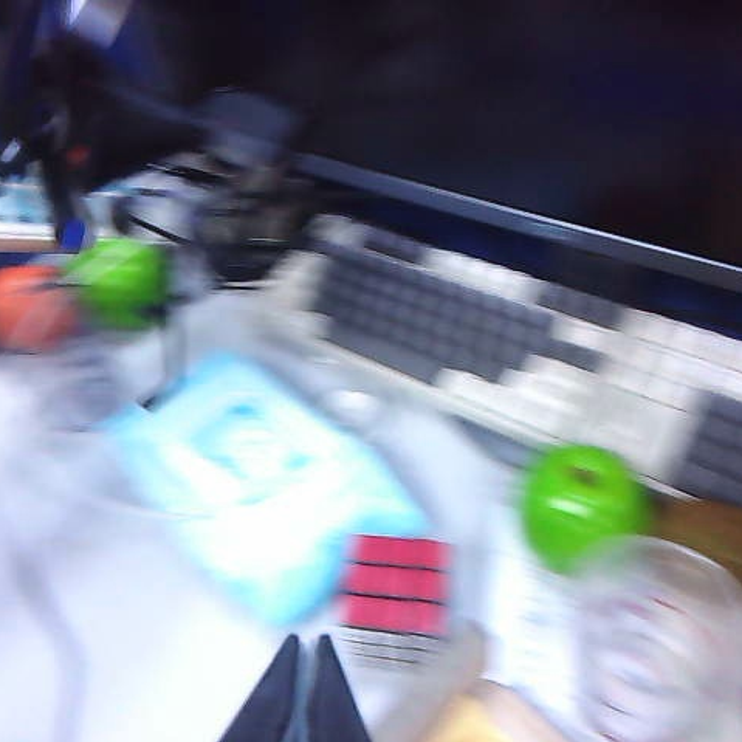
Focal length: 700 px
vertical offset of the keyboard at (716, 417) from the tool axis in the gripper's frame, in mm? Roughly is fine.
Down: 190 mm.
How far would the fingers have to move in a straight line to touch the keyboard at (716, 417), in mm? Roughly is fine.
442 mm.
